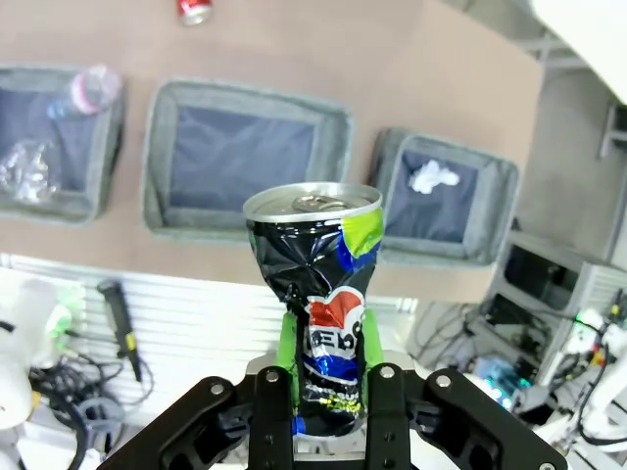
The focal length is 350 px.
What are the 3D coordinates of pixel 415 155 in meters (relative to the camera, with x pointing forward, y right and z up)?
(0.617, 0.188, 0.156)

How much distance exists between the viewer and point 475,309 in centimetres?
190.6

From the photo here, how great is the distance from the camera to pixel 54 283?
0.637 metres

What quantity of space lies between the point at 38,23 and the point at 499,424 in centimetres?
70.5

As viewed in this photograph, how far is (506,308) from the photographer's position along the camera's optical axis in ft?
5.811

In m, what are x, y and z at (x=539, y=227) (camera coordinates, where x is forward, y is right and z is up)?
(2.020, 1.482, 0.095)

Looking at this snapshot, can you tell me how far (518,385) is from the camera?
1.910 m

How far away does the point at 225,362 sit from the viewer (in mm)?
824

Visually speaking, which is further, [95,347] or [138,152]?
[95,347]

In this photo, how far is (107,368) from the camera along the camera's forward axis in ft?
2.361

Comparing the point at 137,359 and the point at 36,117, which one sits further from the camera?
the point at 137,359

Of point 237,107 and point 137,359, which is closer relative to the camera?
point 237,107

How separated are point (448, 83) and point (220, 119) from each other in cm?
42.1

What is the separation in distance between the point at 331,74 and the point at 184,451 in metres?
0.574

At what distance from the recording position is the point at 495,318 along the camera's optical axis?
181.4 centimetres

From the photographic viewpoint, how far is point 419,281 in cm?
71.9

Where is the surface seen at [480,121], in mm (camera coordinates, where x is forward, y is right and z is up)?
(648, 343, 243)

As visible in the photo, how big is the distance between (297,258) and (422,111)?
23.19 inches

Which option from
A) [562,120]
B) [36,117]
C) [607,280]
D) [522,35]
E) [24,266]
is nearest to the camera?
[36,117]

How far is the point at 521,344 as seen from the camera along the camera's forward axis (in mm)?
1919

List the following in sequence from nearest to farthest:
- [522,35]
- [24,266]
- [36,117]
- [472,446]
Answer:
[472,446] → [36,117] → [24,266] → [522,35]

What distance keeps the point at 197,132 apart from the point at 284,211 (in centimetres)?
45.9

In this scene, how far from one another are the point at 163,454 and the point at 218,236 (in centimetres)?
44.9
